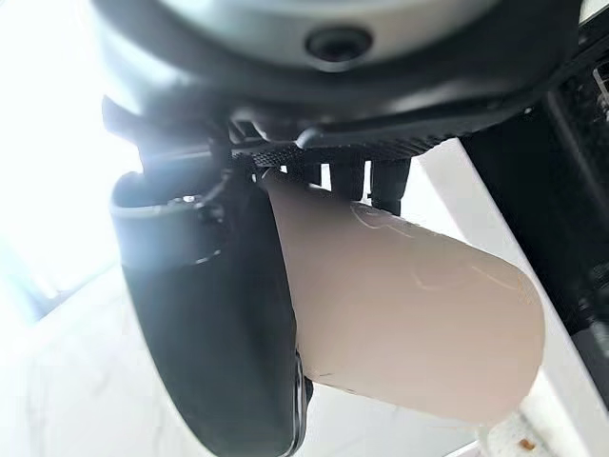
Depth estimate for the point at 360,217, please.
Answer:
0.114 m
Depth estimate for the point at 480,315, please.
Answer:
0.114 m
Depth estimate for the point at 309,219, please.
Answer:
0.105 m
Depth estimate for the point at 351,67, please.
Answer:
0.045 m
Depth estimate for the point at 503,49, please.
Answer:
0.045 m
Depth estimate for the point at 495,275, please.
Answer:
0.124 m
